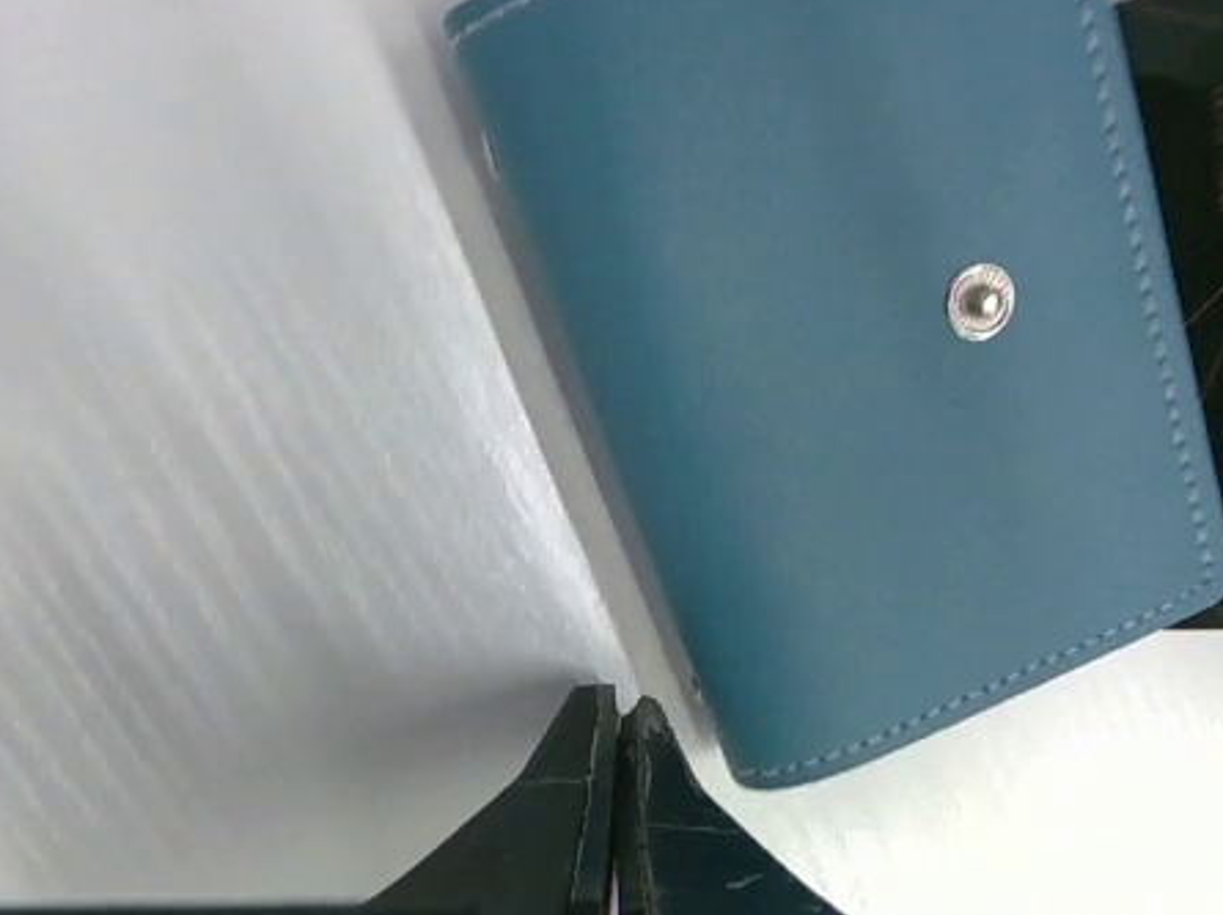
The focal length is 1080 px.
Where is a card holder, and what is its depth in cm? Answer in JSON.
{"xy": [825, 166], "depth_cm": 12.3}
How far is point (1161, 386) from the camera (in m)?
0.135
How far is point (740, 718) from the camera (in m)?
0.143
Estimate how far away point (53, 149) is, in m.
0.117
